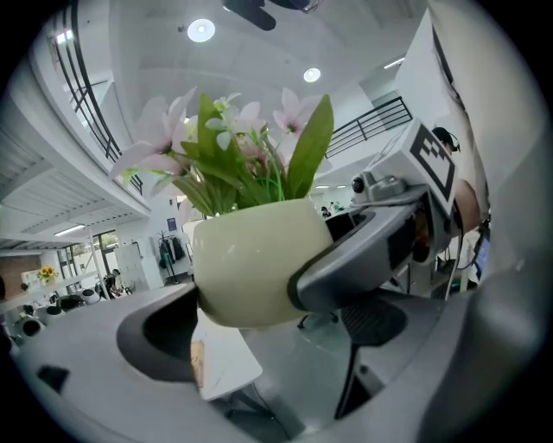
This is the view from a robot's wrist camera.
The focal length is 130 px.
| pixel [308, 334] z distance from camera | 3.5 feet |
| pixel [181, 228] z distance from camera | 13.8 feet |
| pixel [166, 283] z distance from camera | 11.1 feet |
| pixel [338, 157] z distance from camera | 13.2 feet |
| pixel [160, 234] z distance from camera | 12.2 feet |
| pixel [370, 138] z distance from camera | 10.0 feet |
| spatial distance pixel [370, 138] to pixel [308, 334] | 16.0 feet |
